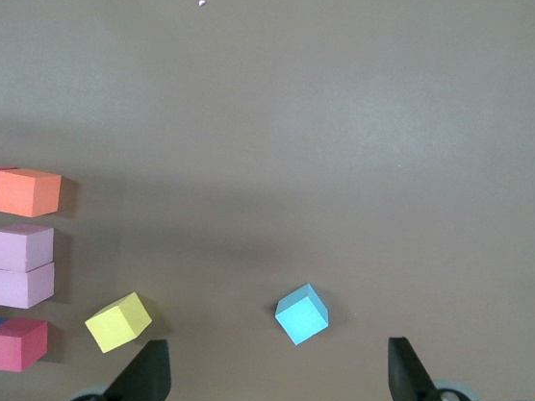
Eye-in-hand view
For the fingertips to be even with the loose sky-blue cube, the arm must advance 0.39 m.
To be in line with the loose sky-blue cube, the fingertips should slide 0.01 m right.
